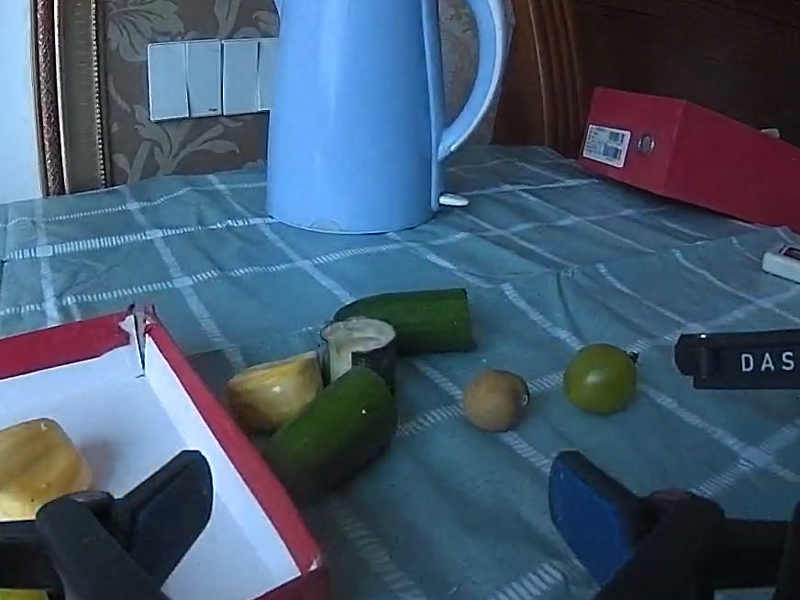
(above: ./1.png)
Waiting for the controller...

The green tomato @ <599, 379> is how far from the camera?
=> 30.5 centimeters.
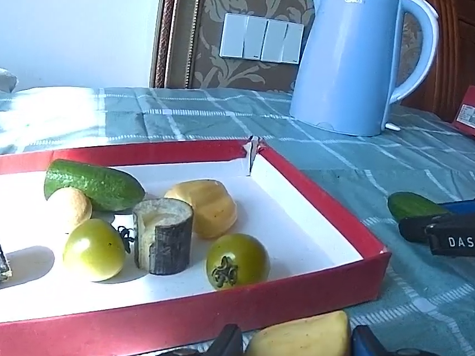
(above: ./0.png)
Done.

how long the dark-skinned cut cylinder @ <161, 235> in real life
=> 4.6 centimeters.
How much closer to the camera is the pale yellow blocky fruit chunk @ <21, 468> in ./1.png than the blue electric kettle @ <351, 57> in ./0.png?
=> 34.1 centimeters.
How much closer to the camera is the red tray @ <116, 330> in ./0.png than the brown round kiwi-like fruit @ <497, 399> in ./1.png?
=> 13.3 centimeters.
